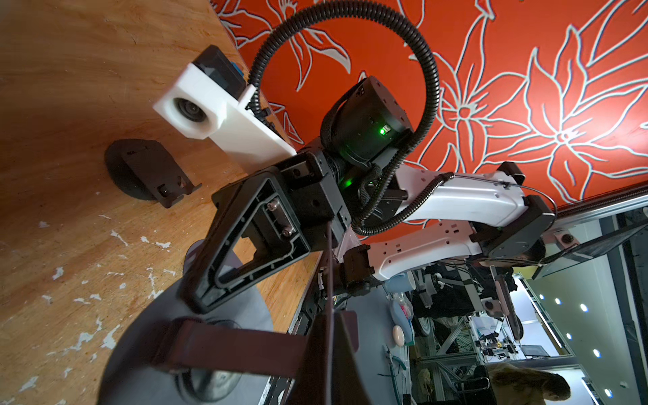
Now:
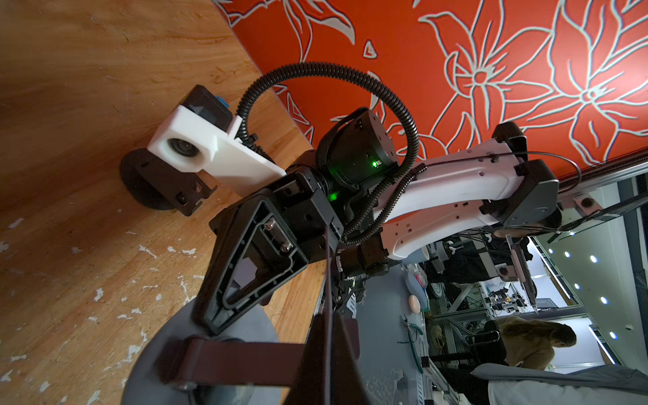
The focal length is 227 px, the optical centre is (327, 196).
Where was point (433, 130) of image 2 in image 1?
[421, 158]
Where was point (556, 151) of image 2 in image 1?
[535, 187]
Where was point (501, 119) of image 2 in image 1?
[484, 153]
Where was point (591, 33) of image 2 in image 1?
[561, 81]
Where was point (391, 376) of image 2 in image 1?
out of view
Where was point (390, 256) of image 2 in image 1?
[375, 275]
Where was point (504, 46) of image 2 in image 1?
[485, 87]
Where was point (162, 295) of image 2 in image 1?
[127, 284]
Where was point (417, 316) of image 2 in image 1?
[401, 349]
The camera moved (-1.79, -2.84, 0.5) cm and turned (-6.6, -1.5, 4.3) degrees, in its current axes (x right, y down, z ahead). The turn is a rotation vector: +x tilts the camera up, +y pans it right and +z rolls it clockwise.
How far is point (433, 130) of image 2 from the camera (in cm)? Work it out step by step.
Same point in image 1: (421, 158)
Lens distortion: small
With the camera's turn undone = (421, 158) rotated by (6.6, 1.5, -4.3) degrees = (427, 122)
Disparity in y = 122 − 130 = -8 px, too small to triangulate
Depth by eye ≈ 65.4 cm
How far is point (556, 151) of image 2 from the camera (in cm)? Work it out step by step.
Same point in image 1: (535, 187)
Lens distortion: small
With the camera's turn undone = (535, 187) rotated by (6.6, 1.5, -4.3) degrees = (547, 143)
Disparity in x = 547 − 556 = -9 px, too small to triangulate
Depth by eye ≈ 60.4 cm
